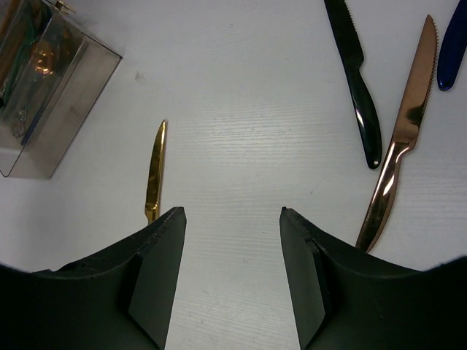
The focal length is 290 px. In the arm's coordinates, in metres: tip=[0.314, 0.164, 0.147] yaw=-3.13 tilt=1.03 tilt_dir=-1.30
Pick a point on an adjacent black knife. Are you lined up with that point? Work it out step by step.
Adjacent black knife: pixel (346, 36)
Going straight down, the gripper lands at: (294, 211)
Offset right in the image ~ 0.057 m
Offset up in the image ~ 0.164 m
Image right, in the arm's axes = (cos(yaw), sin(yaw)) = (cos(-3.13), sin(-3.13)) = (-1.000, -0.012)
Image up, in the arm's axes = (-sin(yaw), cos(yaw)) = (0.012, -1.000)
Move = offset right * image right + offset up * image up = 0.057 * (-1.000, -0.012) + 0.164 * (0.012, -1.000) = (-0.055, -0.165) m
Target = tip + move = (0.314, 0.164) + (-0.055, -0.165) = (0.259, -0.001) m
Length of the move = sqrt((-0.055)**2 + (-0.165)**2) = 0.174 m
Lined up (within 0.02 m)? 0.174 >= 0.02, so no
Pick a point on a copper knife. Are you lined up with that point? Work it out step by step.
Copper knife: pixel (406, 131)
Going straight down, the gripper lands at: (294, 211)
Offset right in the image ~ 0.099 m
Offset up in the image ~ 0.067 m
Image right, in the arm's axes = (cos(yaw), sin(yaw)) = (cos(-3.13), sin(-3.13)) = (-1.000, -0.012)
Image up, in the arm's axes = (-sin(yaw), cos(yaw)) = (0.012, -1.000)
Move = offset right * image right + offset up * image up = 0.099 * (-1.000, -0.012) + 0.067 * (0.012, -1.000) = (-0.098, -0.068) m
Target = tip + move = (0.314, 0.164) + (-0.098, -0.068) = (0.216, 0.096) m
Length of the move = sqrt((-0.098)**2 + (-0.068)**2) = 0.119 m
Lined up (within 0.02 m)? 0.119 >= 0.02, so no
